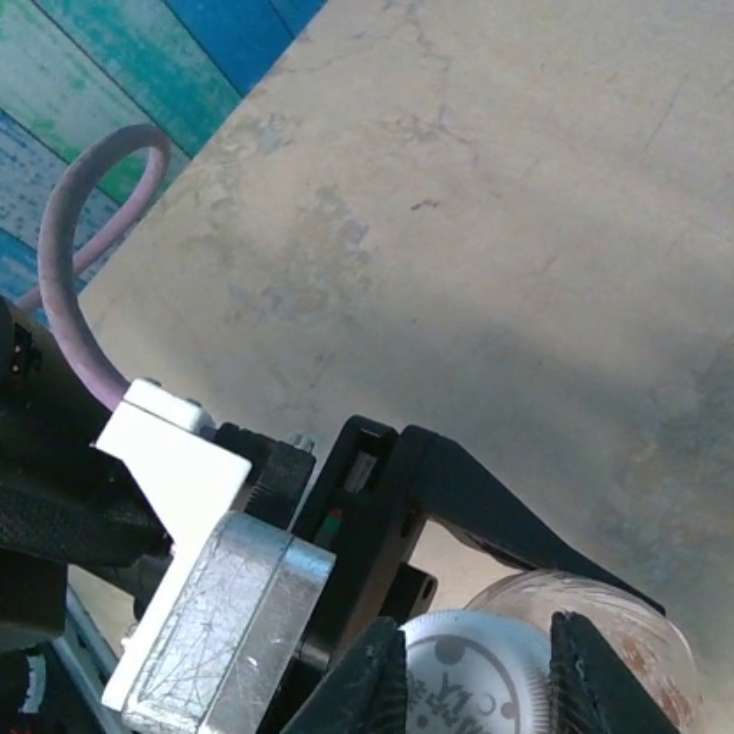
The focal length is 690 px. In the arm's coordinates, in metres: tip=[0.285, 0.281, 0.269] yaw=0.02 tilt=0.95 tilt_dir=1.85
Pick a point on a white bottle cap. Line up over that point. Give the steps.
White bottle cap: pixel (473, 727)
Going straight down, the gripper lands at: (493, 655)
Offset right in the picture ≈ -0.003 m
Offset up in the picture ≈ -0.010 m
Picture right, in the arm's axes = (cos(yaw), sin(yaw)) = (cos(0.02), sin(0.02)) = (1.000, 0.020)
Picture up, in the arm's axes = (-sin(yaw), cos(yaw)) = (-0.020, 1.000)
Move = offset right × picture right + offset up × picture up = -0.003 × (1.000, 0.020) + (-0.010) × (-0.020, 1.000) = (-0.003, -0.010) m
Target = tip + move = (0.285, 0.281) + (-0.003, -0.010) = (0.282, 0.271) m
Length of the move = √((-0.003)² + (-0.010)²) = 0.010 m
Lined up before moving (within 0.02 m)? 0.010 < 0.02, so yes
